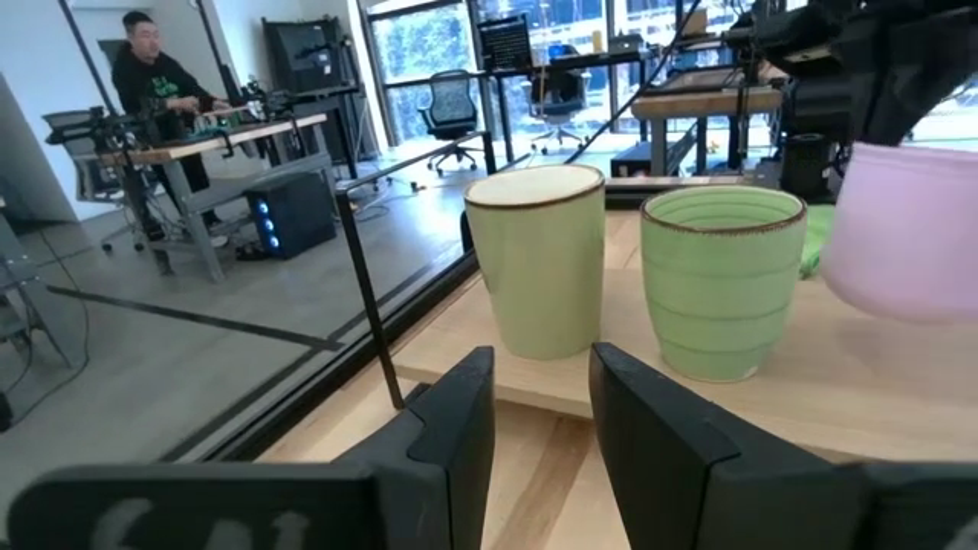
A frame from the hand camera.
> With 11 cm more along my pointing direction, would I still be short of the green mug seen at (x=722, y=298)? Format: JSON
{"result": true}
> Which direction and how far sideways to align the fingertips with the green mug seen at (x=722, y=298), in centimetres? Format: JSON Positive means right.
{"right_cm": 11.3}
